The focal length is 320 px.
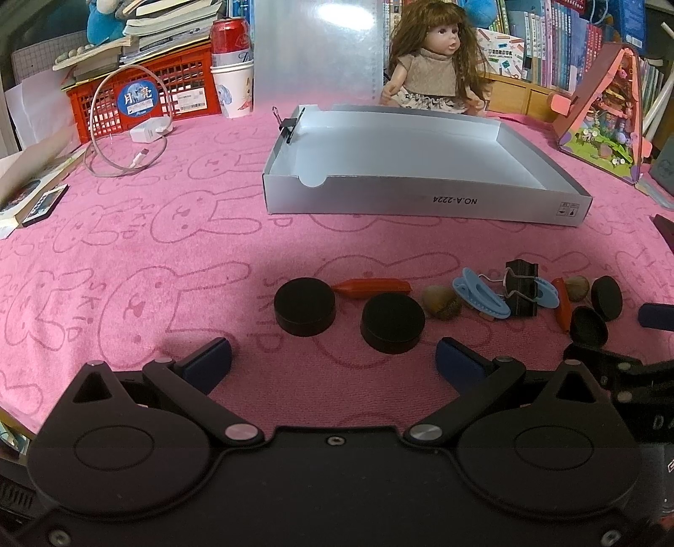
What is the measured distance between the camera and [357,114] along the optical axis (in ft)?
1.298

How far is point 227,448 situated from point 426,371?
0.382 ft

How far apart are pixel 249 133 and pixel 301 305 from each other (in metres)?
0.333

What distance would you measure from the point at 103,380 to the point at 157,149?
0.430m

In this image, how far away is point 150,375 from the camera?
3.09 inches

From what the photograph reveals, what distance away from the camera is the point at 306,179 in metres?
0.228

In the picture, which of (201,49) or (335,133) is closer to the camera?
(335,133)

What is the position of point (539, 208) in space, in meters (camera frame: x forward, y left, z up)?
(0.232, -0.180, 0.050)

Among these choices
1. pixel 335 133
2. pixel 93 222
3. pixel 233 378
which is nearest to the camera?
pixel 233 378

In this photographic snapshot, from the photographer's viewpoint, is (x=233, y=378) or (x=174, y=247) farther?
(x=174, y=247)

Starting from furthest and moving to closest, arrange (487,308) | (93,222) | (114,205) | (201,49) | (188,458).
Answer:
(201,49)
(114,205)
(93,222)
(487,308)
(188,458)

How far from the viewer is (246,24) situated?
15.20 inches

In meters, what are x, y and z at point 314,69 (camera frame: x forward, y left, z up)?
(0.460, 0.036, 0.332)

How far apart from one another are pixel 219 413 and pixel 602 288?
0.241m

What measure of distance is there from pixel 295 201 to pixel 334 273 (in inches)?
2.87

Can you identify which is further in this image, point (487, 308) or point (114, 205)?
point (114, 205)

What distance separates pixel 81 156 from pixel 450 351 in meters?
0.610

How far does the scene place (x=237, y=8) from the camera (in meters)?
0.409

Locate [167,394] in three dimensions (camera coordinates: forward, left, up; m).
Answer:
(0.070, 0.045, -0.035)

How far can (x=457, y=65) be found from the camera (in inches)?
17.14

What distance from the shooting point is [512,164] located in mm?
343

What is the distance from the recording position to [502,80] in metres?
0.503

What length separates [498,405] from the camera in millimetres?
71
